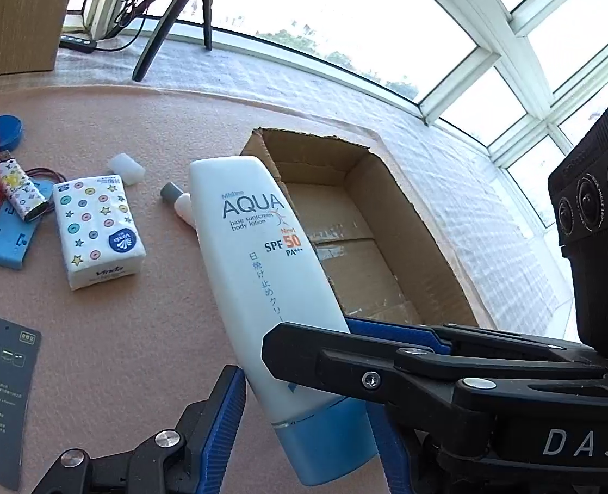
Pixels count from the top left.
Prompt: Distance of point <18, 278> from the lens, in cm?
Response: Around 15.9 cm.

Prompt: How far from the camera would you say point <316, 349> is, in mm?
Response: Around 101 mm.

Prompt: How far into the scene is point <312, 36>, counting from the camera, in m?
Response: Around 0.618 m.

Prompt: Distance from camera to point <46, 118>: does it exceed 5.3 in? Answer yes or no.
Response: Yes.

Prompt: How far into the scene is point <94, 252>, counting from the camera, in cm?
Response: Around 17.5 cm.

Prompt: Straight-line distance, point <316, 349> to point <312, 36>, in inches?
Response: Around 27.8 in.

